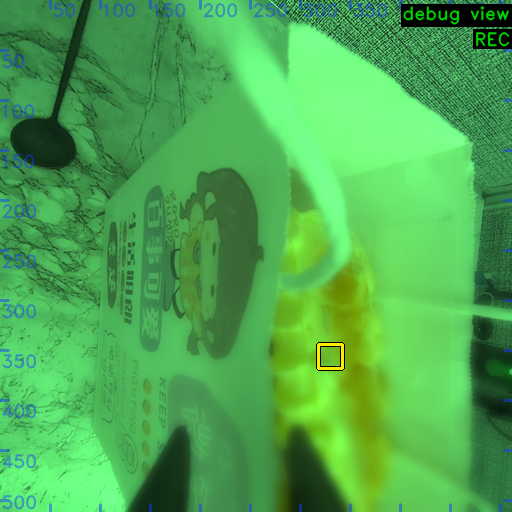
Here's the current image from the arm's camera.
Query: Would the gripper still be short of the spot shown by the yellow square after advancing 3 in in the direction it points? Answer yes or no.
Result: No.
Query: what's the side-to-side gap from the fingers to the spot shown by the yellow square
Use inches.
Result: 1.8 to the right
